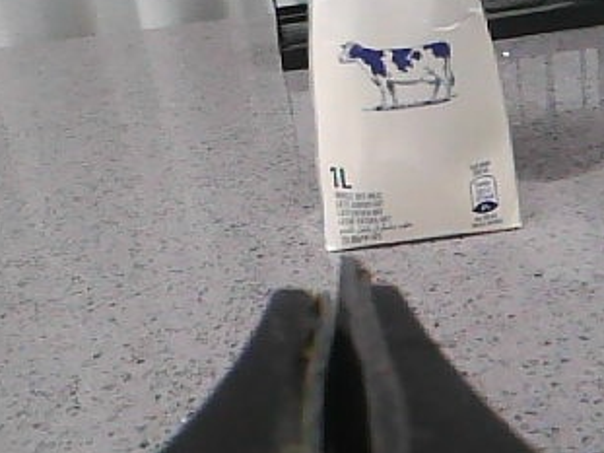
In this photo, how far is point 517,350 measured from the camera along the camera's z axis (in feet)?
0.956

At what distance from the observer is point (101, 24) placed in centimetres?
79.3

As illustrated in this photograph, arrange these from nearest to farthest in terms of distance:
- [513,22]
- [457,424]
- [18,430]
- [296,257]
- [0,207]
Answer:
[457,424] < [18,430] < [296,257] < [0,207] < [513,22]

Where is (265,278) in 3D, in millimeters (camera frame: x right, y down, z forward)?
(-14, 19, 357)

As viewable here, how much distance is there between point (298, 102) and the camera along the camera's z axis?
54.3cm

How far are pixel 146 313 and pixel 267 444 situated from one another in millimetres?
271

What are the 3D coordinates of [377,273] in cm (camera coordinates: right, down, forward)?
(2.7, 1.7, 34.5)

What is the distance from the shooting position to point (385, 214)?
35.4 centimetres

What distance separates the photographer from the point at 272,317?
107 millimetres

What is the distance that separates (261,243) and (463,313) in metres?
0.101

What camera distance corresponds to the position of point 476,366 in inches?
11.31

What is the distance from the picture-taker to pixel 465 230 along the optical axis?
359mm

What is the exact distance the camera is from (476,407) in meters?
0.087

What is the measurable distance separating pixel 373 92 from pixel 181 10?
1.584ft

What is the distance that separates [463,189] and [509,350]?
0.077 meters

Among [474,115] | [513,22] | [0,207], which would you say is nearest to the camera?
[474,115]

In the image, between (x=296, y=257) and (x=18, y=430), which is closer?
(x=18, y=430)

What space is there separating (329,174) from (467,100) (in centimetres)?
5.8

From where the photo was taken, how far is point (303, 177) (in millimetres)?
440

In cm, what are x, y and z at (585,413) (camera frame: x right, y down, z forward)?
(7.6, 5.0, 26.1)

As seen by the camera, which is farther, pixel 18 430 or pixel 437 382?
pixel 18 430
